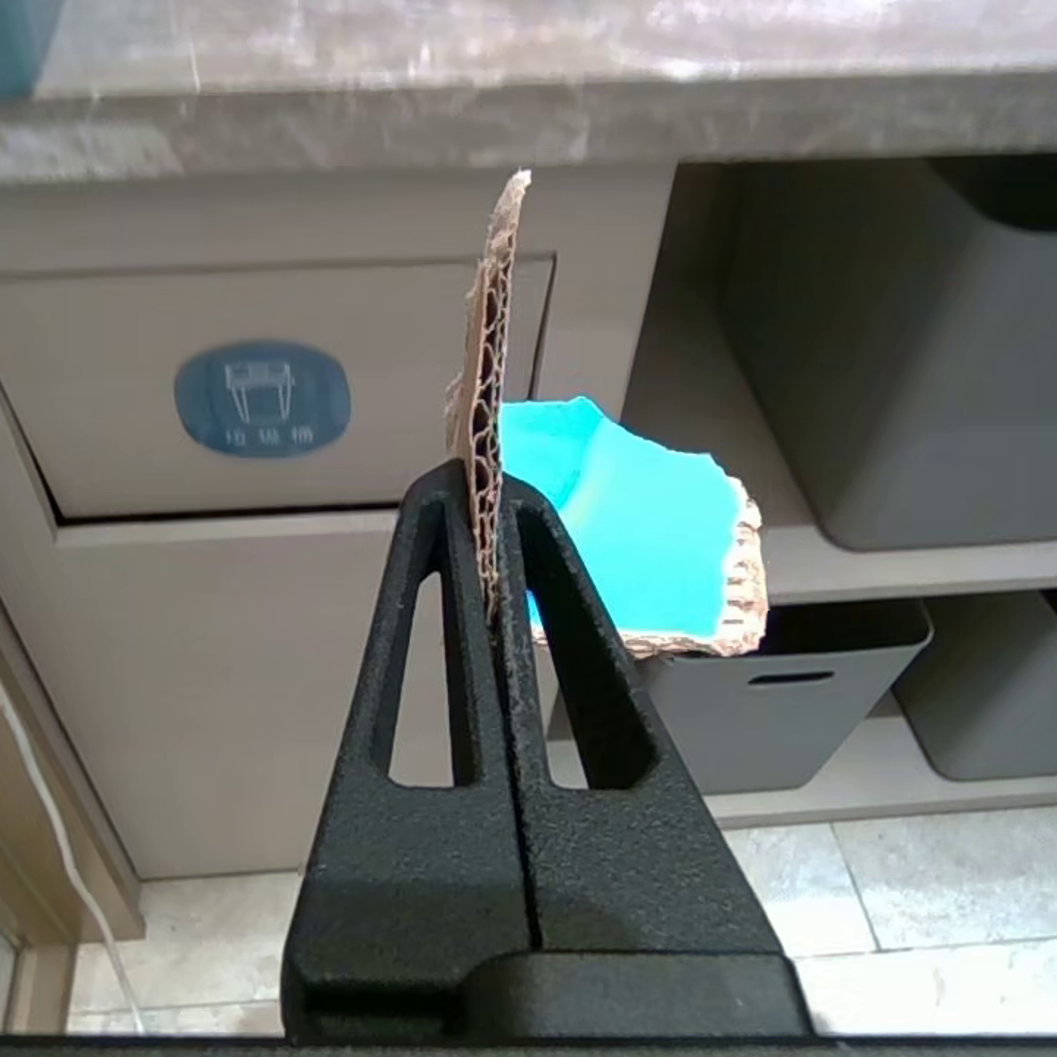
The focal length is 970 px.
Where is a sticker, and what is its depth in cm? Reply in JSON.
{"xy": [264, 401], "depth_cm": 55.3}
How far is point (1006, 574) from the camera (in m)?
0.759
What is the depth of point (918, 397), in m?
0.639
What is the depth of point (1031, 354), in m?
0.602
